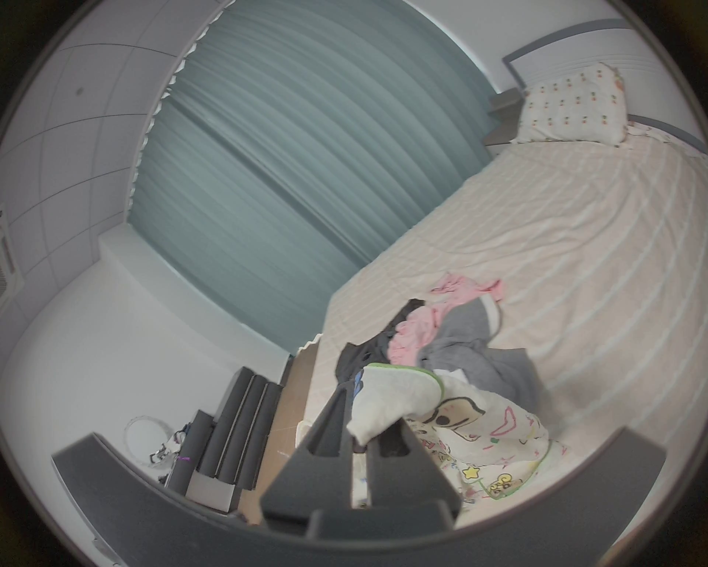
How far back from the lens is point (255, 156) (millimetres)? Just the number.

1159

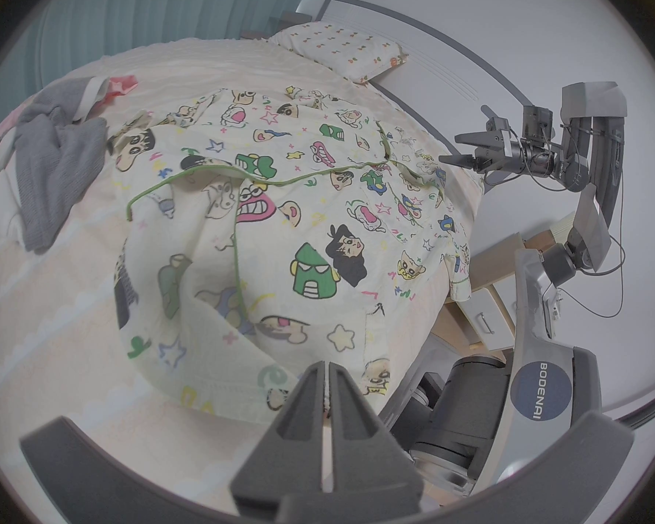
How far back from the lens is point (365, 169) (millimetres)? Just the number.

281

